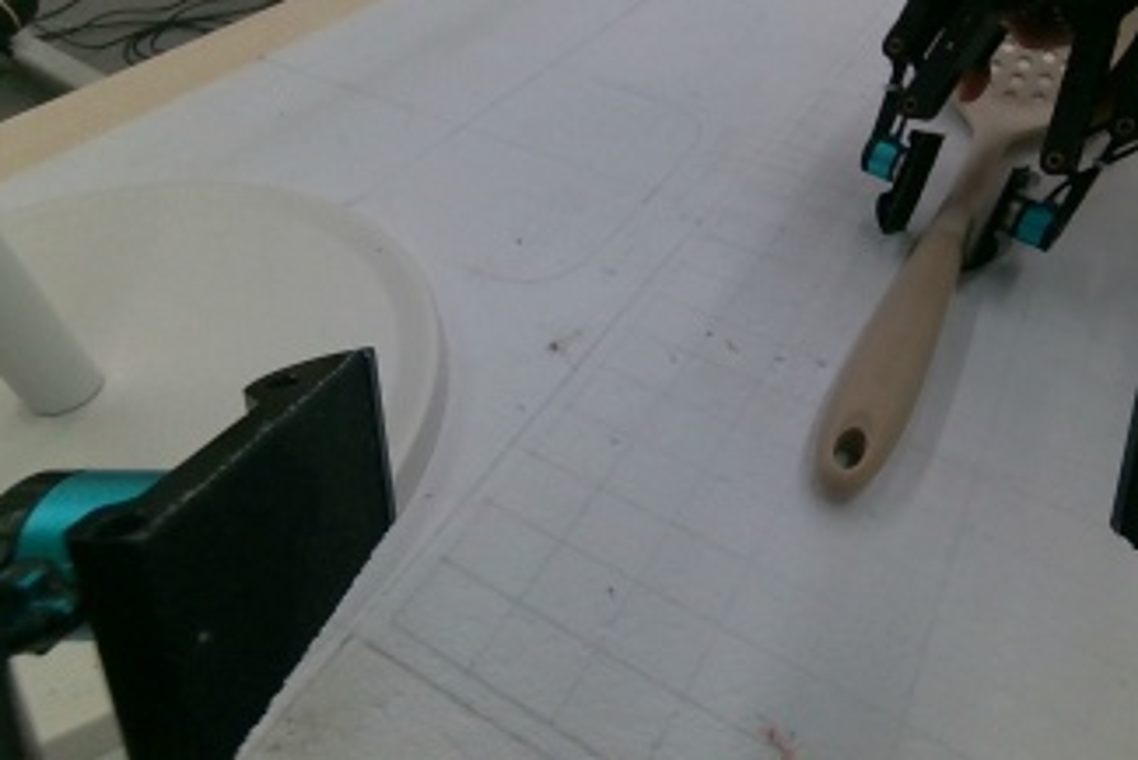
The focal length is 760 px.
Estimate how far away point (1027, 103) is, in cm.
36.4
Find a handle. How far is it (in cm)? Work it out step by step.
Pixel: (880, 380)
Endpoints: (879, 306), (941, 331)
Size in the image = √((941 − 879)² + (331 − 306)²) = 67 px
Physical size ≈ 2.2 cm
Depth = focal length × physical size / size in the image = 760 × 2.2 / 67 = 25.0 cm
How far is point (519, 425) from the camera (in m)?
0.232
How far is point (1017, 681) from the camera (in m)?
0.185
